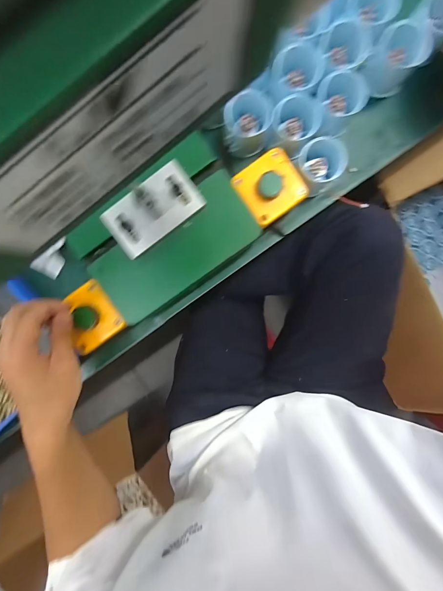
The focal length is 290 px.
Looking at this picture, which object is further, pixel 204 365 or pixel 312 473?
pixel 204 365

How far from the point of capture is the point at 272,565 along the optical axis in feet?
0.702

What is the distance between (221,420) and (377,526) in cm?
28.9

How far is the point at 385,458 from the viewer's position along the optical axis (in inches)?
10.48

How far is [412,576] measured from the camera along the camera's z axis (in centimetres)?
17.8

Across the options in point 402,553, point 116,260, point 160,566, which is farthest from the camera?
point 116,260

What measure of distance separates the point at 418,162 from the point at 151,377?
1.070 meters

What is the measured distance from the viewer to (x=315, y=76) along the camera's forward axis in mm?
349

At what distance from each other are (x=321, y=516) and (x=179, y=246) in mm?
301

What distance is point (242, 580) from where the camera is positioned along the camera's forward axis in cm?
20.8

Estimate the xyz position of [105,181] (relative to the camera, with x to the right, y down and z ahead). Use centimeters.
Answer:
(-3.2, -3.1, 8.1)

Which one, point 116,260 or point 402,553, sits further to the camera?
point 116,260

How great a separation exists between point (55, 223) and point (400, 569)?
10.92 inches

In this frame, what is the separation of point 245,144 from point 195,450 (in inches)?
18.55

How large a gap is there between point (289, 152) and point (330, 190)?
73 millimetres

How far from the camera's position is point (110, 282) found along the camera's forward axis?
13.22 inches

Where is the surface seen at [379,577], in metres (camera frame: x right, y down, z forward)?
(0.103, 0.185, 0.183)

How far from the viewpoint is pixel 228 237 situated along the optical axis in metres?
0.346

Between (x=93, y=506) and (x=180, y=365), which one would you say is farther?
(x=180, y=365)

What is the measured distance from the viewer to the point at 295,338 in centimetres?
48.8

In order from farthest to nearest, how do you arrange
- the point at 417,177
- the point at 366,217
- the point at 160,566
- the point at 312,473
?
the point at 417,177 > the point at 366,217 > the point at 312,473 > the point at 160,566

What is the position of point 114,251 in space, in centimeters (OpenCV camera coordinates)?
(-12.3, -5.0, 33.3)

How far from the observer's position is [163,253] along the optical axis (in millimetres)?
347
